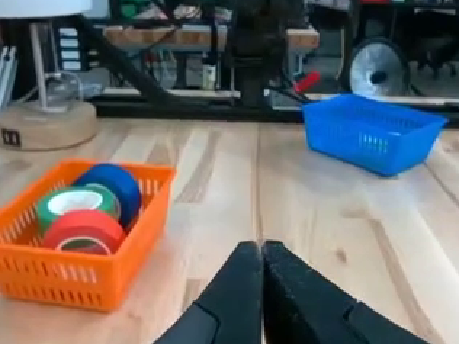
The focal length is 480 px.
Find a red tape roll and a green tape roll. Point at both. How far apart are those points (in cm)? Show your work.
Red tape roll: at (86, 232), depth ≈ 32.5 cm
Green tape roll: at (79, 198), depth ≈ 38.9 cm
Offset across the image ≈ 3.3 cm
Depth offset = 38.9 − 32.5 = 6.4 cm
Total distance = √(offset across the image² + depth offset²) = √(3.3² + 6.4²) = 7.2 cm
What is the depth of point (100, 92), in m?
0.80
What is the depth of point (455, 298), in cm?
35.7
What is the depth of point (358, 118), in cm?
66.1
